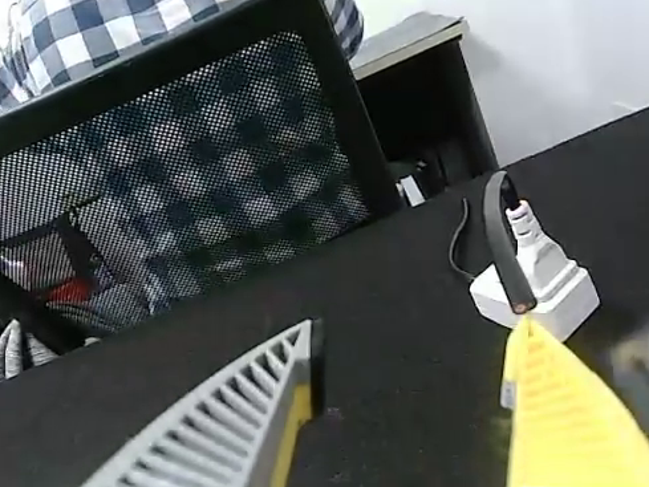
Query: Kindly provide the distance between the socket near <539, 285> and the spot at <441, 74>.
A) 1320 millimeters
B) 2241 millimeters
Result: A
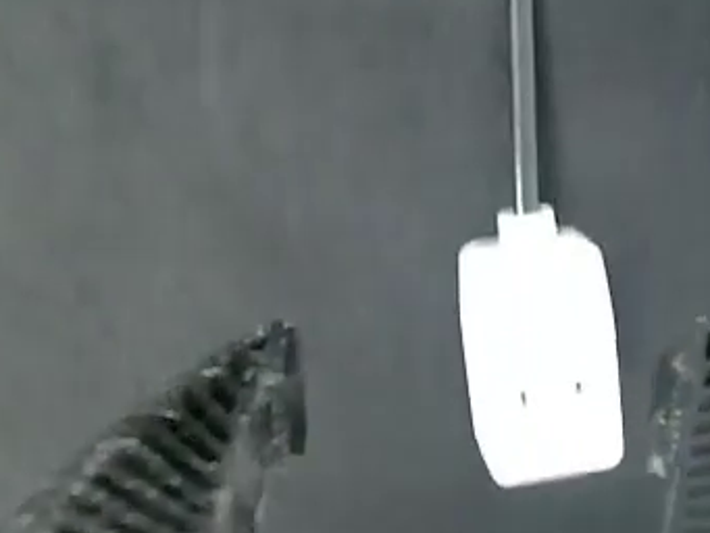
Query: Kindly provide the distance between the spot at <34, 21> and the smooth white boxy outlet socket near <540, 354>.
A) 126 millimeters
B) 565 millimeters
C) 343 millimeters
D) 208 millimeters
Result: A
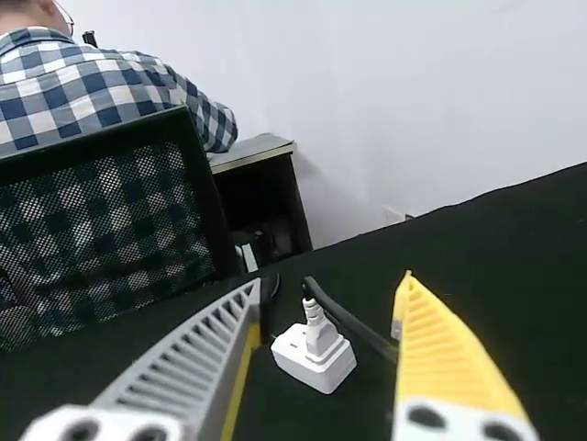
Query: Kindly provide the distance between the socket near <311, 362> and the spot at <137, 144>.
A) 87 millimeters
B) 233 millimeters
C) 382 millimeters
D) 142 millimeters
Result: C
